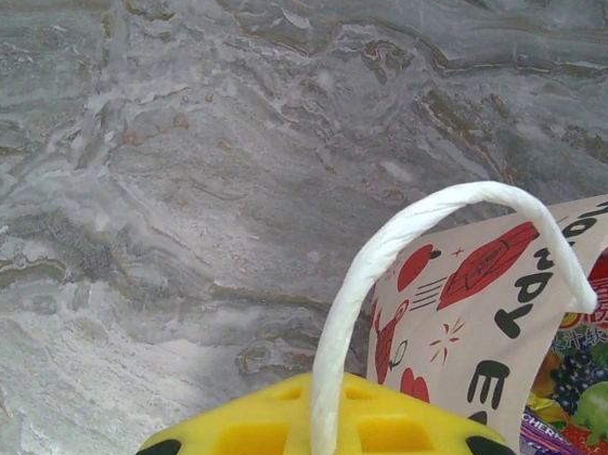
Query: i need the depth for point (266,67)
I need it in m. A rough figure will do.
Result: 0.40 m
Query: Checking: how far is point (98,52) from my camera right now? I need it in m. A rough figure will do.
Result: 0.38 m
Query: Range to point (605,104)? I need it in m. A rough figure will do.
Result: 0.45 m
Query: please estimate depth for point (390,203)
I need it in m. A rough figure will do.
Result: 0.39 m
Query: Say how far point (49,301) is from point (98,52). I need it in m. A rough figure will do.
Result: 0.22 m
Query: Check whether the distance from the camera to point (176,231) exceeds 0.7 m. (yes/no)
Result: no
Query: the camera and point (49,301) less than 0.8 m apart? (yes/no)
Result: yes
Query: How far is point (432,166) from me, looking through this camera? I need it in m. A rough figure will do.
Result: 0.40 m
